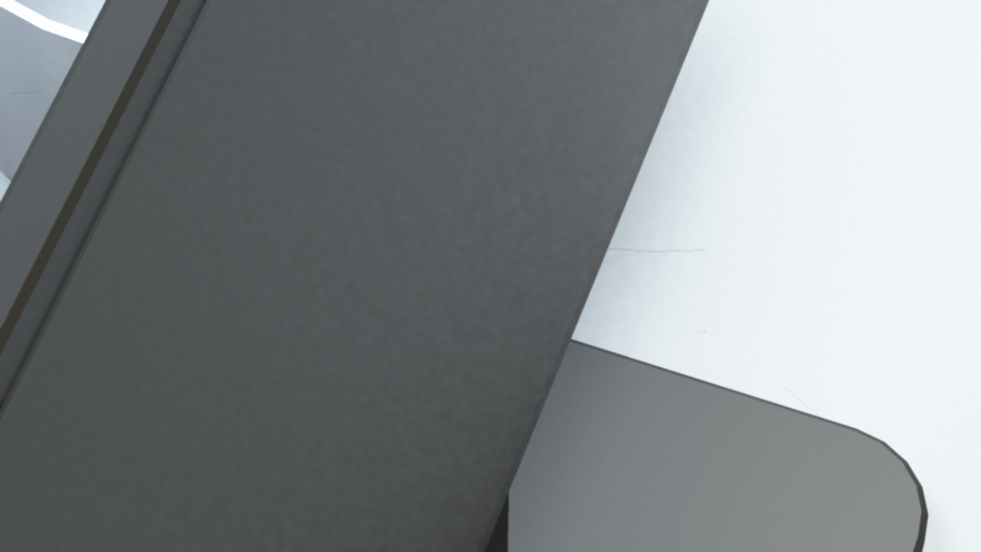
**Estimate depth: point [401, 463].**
0.596 m

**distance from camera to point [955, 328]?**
0.900 m

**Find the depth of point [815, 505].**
0.861 m

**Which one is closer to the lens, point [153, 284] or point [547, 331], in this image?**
point [153, 284]

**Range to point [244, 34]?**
0.416 m

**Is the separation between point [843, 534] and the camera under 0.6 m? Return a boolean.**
false

